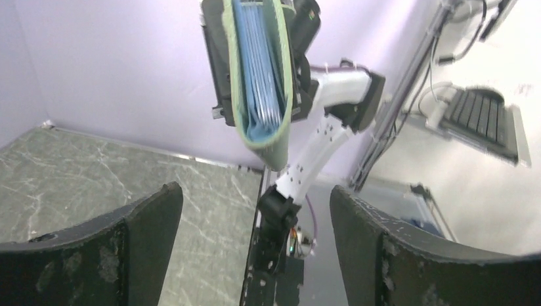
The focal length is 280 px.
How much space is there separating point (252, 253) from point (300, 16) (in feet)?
1.68

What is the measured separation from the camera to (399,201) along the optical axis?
0.91 metres

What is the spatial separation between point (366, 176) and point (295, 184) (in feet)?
1.27

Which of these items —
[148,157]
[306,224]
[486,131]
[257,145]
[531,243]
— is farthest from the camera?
[531,243]

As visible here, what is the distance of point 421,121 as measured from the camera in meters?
0.78

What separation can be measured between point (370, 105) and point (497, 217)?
113.3 cm

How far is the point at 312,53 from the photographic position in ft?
2.50

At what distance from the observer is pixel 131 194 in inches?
28.11

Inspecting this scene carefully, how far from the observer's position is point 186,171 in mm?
824

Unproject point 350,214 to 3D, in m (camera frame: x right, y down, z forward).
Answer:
(0.032, 0.024, 0.111)

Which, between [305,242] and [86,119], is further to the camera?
[86,119]

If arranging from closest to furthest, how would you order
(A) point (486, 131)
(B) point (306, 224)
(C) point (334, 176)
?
(A) point (486, 131)
(B) point (306, 224)
(C) point (334, 176)

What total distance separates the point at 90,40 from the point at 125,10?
0.14m

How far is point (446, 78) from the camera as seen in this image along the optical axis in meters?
0.89

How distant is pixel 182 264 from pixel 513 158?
675mm

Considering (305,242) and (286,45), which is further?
(305,242)

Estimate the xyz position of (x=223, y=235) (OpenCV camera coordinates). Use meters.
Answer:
(-0.112, 0.196, 0.672)

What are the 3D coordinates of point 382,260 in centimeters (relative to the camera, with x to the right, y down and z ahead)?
(3.2, 3.1, 8.2)

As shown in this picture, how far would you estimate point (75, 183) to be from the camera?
0.70m

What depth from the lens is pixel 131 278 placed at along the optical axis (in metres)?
0.09

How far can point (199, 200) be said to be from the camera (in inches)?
29.31

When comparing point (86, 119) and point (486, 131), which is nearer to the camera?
point (486, 131)

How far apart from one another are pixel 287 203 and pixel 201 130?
1.395ft
